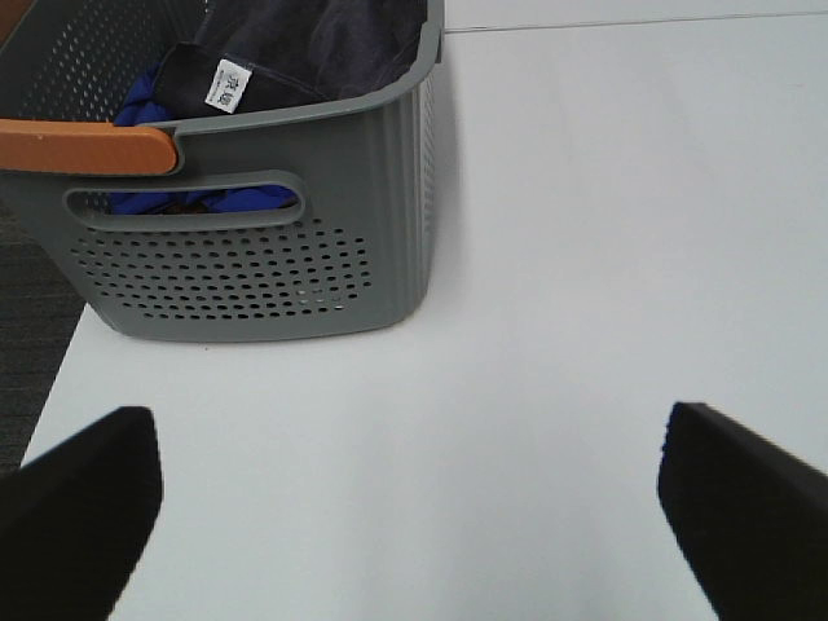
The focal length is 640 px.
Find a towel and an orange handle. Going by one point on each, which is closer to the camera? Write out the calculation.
Towel: pixel (324, 45), depth ≈ 50.3 cm
Orange handle: pixel (84, 145), depth ≈ 29.0 cm
Compare the depths: 29.0 < 50.3
Closer to the camera: orange handle
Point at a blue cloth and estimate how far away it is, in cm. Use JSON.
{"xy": [142, 104], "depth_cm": 51.7}
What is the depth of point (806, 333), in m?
0.419
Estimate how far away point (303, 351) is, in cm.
43.6
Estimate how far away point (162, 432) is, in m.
0.403
